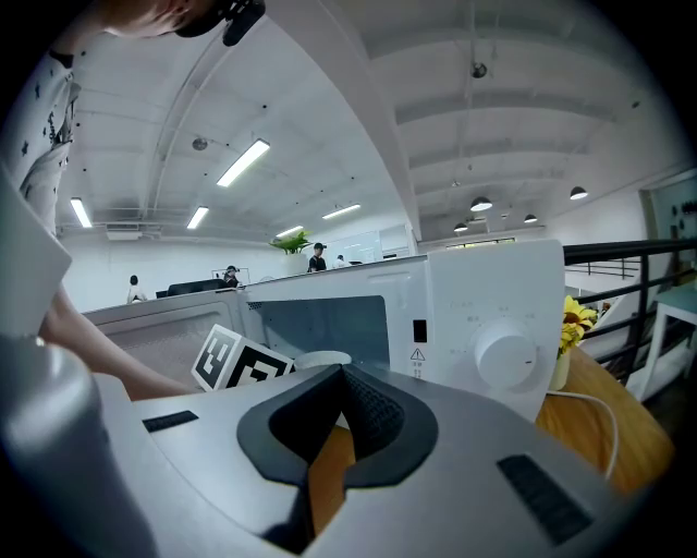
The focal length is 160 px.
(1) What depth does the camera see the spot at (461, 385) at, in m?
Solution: Somewhere near 0.097 metres.
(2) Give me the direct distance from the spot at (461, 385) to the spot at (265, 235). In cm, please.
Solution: Somewhere around 561.4 centimetres.
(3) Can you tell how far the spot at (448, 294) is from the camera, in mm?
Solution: Maybe 100 millimetres.
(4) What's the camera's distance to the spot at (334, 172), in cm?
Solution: It's 320.1 centimetres away.
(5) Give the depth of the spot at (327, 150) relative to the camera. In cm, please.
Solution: Roughly 256.2 centimetres from the viewpoint.
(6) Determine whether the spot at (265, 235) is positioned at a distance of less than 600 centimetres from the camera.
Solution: yep
